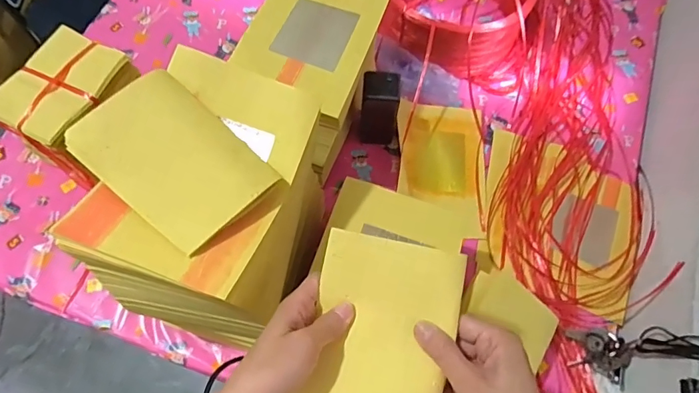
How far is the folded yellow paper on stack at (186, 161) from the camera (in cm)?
42.2
